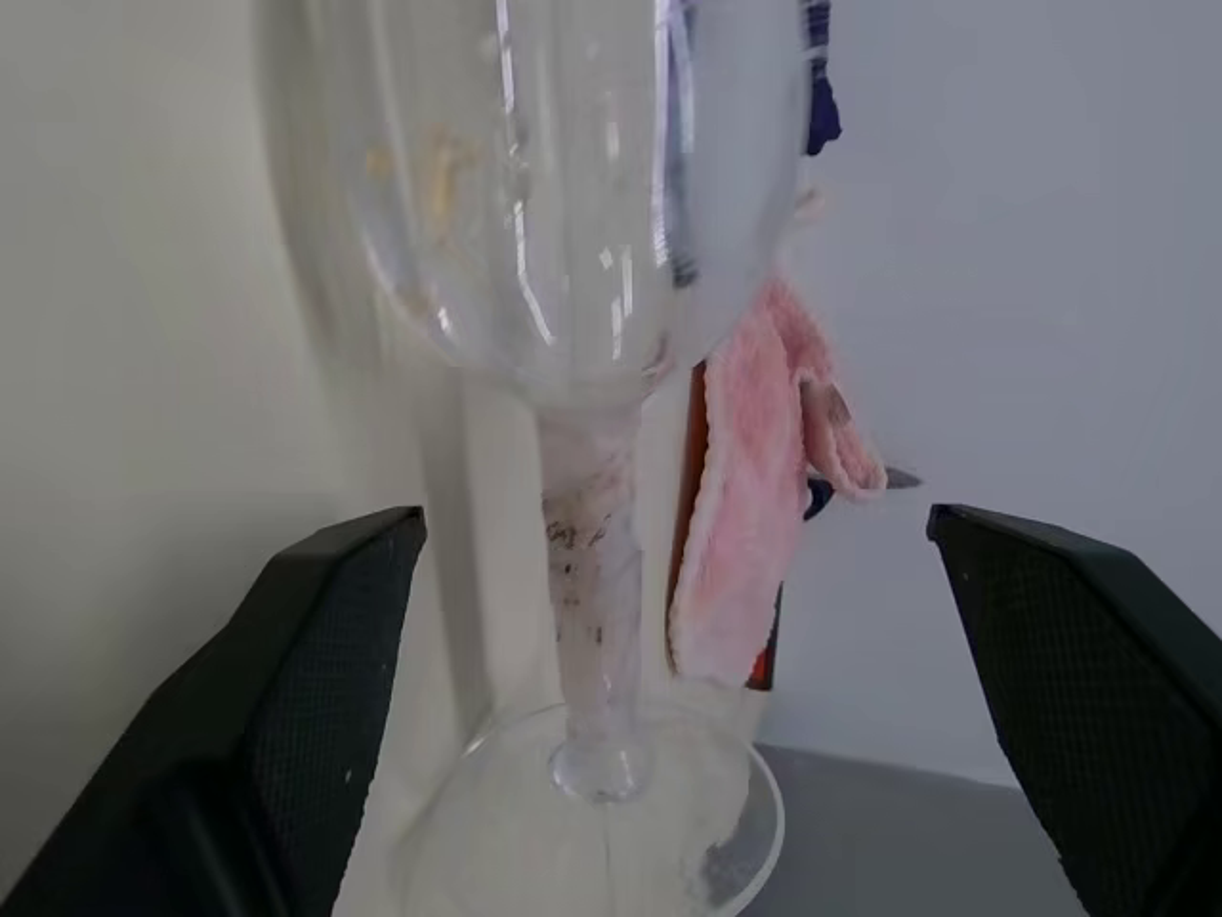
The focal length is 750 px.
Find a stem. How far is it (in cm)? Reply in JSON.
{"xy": [600, 463], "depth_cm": 11.7}
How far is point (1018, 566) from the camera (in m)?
0.08
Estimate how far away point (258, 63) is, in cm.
9.8
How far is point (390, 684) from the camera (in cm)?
9.0
